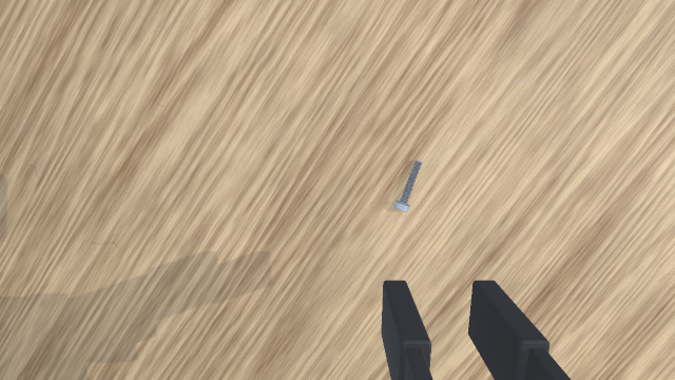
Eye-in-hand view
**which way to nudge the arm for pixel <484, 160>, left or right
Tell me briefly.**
Right.

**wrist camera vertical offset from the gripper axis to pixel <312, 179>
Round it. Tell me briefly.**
Around 0.02 m up, I think.

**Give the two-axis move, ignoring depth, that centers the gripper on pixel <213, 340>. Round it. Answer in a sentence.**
The offset is 0.09 m to the left and 0.07 m down.

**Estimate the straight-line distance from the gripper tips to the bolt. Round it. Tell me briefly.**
roughly 0.09 m

